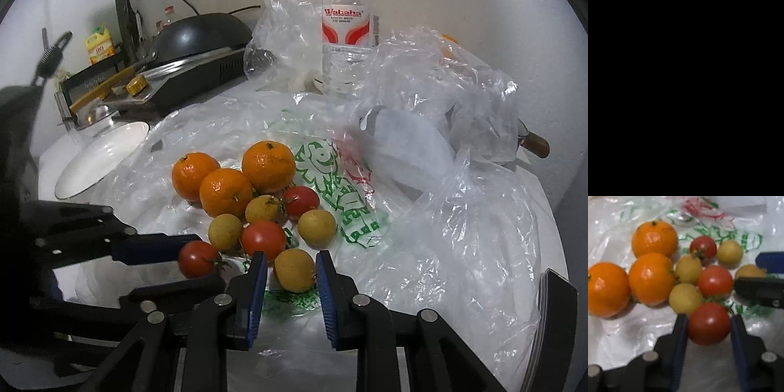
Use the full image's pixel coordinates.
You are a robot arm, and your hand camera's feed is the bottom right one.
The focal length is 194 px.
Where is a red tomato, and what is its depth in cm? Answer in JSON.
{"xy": [709, 323], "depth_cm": 10.6}
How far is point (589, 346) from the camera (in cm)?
12.0
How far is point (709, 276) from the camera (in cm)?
14.7
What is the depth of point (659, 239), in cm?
16.3
